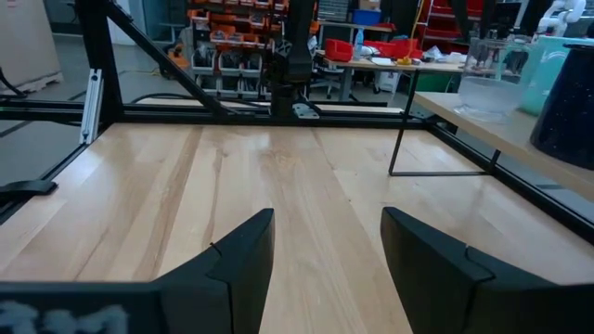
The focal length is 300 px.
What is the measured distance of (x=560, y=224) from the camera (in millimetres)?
430

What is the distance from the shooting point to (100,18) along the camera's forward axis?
0.531 meters

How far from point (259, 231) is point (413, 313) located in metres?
0.048

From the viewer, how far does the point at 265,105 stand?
74.8 centimetres

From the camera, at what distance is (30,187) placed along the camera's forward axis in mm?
382

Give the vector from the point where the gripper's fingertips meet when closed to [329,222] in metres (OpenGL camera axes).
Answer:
(0.029, -0.051, -0.278)

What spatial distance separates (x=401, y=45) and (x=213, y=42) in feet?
4.894

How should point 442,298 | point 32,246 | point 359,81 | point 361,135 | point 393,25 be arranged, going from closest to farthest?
point 442,298 → point 32,246 → point 361,135 → point 393,25 → point 359,81

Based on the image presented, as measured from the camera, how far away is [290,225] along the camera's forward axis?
0.375m

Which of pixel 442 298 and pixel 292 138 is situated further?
pixel 292 138

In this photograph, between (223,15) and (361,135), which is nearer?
(361,135)

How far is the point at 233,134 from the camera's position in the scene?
2.027 feet

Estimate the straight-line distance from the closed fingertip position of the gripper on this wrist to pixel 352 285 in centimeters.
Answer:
22.0

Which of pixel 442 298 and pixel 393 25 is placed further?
pixel 393 25

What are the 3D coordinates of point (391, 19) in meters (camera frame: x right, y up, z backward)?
(1.192, 1.913, -3.815)

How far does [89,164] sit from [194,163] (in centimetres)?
15.6

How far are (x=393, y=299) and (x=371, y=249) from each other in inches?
2.74

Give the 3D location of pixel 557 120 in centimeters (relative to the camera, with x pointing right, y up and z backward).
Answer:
(22.3, 4.2, -25.5)

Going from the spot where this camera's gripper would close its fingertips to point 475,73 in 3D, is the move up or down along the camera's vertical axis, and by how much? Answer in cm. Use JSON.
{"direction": "up", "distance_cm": 13.2}

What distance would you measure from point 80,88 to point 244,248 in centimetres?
434.0

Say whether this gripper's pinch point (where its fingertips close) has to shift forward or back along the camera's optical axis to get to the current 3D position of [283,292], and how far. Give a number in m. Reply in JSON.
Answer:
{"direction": "forward", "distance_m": 0.176}

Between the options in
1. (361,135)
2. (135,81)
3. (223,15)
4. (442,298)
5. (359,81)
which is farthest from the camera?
(359,81)

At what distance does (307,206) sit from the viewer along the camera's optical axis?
16.34 inches

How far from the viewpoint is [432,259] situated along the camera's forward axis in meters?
0.071

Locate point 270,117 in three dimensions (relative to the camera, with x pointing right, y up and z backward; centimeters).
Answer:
(-6.2, 11.4, -67.1)

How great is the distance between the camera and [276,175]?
0.484 metres

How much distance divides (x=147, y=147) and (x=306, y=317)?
42.0cm
